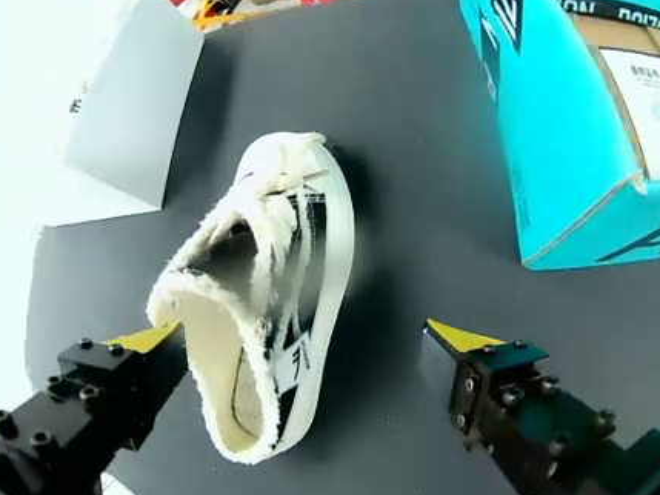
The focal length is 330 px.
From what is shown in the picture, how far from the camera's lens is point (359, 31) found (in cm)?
30.3

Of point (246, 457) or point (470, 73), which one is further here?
point (470, 73)

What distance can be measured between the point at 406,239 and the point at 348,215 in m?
0.048

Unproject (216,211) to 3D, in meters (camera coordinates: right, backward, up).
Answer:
(-0.075, -0.204, 0.023)

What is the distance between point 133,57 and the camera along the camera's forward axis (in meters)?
0.276

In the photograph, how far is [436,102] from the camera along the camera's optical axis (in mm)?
256

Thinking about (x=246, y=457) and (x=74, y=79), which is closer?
(x=246, y=457)

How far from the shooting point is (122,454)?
292mm

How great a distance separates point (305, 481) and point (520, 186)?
28.1 cm

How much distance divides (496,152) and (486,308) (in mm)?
122

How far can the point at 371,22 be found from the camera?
300 millimetres

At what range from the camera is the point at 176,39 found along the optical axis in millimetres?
340

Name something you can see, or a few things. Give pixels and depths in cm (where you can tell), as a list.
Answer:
- white low-top shoe (259, 311): 16.0 cm
- teal shoebox (580, 79)

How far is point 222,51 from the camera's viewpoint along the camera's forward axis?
1.231 feet

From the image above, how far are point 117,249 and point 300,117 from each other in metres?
0.287

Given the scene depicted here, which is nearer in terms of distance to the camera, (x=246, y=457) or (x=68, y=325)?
(x=246, y=457)

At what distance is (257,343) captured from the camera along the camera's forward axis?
0.503 ft

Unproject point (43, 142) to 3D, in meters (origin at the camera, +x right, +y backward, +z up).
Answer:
(-0.559, -0.423, 0.191)
